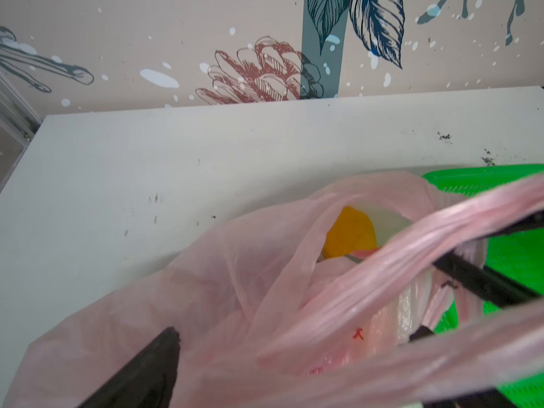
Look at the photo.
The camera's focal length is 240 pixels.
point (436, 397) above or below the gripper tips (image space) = below
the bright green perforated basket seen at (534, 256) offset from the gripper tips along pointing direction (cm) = 21.3
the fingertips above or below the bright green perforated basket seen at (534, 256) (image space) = below
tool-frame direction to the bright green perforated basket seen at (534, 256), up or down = down
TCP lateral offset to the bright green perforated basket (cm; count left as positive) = -34.5
